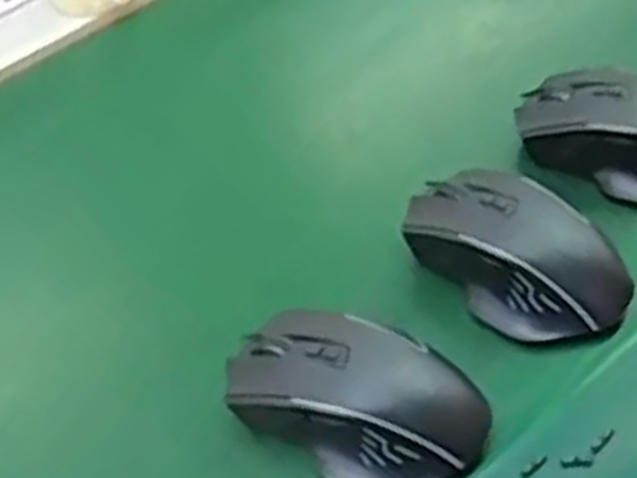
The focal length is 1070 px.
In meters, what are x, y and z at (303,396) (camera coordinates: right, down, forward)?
(-0.006, 0.066, 0.444)

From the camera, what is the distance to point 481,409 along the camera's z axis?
0.455m

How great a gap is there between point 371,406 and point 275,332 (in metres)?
0.071

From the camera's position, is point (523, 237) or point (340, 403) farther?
point (523, 237)

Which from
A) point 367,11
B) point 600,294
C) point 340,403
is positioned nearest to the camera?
point 340,403

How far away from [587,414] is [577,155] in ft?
0.523

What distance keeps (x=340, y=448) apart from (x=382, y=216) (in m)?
0.276

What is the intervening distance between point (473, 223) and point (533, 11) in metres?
0.241

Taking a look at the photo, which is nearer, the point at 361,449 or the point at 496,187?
the point at 361,449

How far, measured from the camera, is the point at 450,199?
519 millimetres

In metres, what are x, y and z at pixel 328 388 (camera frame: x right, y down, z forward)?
(0.004, 0.062, 0.443)

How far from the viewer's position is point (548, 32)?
669 mm

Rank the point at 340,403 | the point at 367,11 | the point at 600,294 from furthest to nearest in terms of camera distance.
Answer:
the point at 367,11 > the point at 600,294 > the point at 340,403

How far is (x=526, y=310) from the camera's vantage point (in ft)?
1.601

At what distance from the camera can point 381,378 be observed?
1.454 feet

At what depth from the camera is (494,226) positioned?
49.2cm

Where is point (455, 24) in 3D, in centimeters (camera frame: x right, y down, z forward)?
(8.5, -13.2, 66.4)

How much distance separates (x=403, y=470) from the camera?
0.442 metres

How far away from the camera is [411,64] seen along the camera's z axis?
0.673 meters

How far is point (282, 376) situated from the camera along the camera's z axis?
1.494ft

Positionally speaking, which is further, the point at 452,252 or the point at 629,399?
the point at 452,252

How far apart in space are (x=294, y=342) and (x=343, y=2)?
1.067 ft

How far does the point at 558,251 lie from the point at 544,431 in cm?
8.8
